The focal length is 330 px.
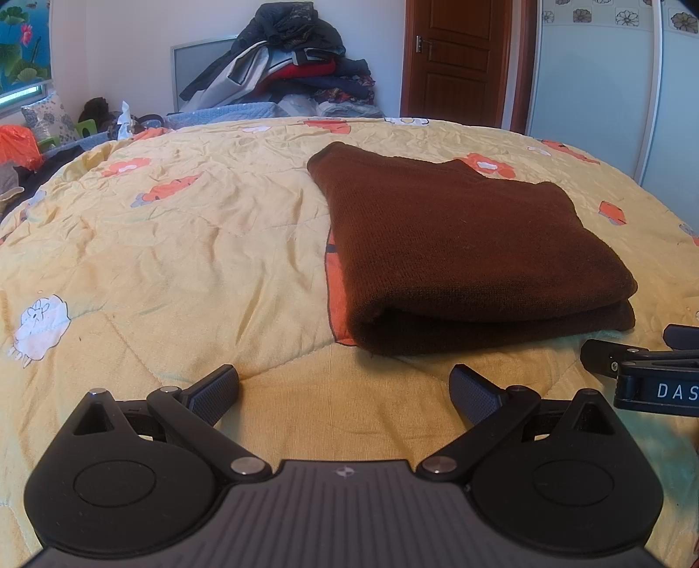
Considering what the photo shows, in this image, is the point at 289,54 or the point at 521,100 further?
the point at 289,54

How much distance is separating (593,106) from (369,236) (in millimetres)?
1291

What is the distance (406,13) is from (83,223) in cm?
256.3

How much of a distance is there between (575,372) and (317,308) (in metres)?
0.149

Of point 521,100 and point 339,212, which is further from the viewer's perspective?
point 521,100

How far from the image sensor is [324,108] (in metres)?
1.786

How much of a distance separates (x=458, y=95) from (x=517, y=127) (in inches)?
43.80

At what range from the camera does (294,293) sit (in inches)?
7.47

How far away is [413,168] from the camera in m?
0.281

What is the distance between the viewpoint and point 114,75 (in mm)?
1723

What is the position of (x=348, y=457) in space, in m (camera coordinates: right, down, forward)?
(0.001, 0.065, 0.116)

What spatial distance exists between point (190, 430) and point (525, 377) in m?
0.147

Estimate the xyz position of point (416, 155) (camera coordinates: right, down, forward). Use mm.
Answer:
(104, -195, 437)

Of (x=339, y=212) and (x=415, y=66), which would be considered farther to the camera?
(x=415, y=66)

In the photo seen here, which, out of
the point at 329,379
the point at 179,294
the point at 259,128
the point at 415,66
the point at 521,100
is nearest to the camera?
the point at 329,379

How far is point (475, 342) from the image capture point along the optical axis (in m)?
0.154

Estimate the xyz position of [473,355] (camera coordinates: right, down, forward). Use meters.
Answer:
(0.064, 0.032, 0.152)

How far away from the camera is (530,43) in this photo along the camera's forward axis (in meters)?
1.010

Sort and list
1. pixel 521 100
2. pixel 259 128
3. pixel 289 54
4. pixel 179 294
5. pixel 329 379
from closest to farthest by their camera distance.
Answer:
pixel 329 379, pixel 179 294, pixel 259 128, pixel 521 100, pixel 289 54

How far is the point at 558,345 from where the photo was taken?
15.6 centimetres

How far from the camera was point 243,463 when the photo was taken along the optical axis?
2.40 inches

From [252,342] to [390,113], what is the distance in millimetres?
2528

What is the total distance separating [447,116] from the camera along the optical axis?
2.250 meters
